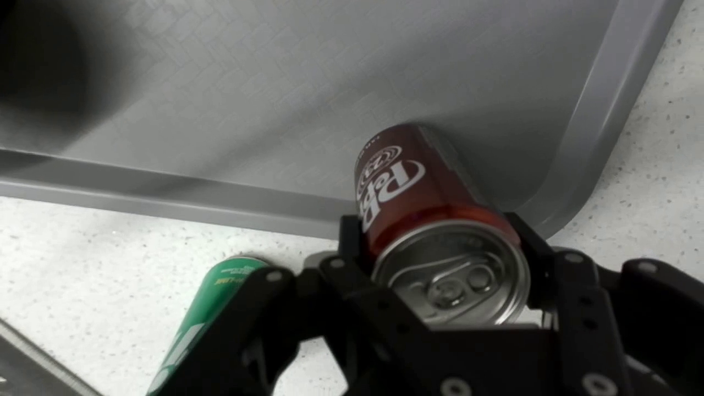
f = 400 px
1. I need to know if the dark red Dr Pepper can at (404, 181) is closer than 98 millimetres to the camera. True or false?
false
2. What is the distance between the camera and the grey tray at (263, 105) in mm? Digits only.
213
3. Please determine whether the point at (599, 93) is closer to the camera than the point at (393, 256). True or false?
false
4. What's the distance from my viewpoint to the point at (270, 84) in mm? Digits only.
208
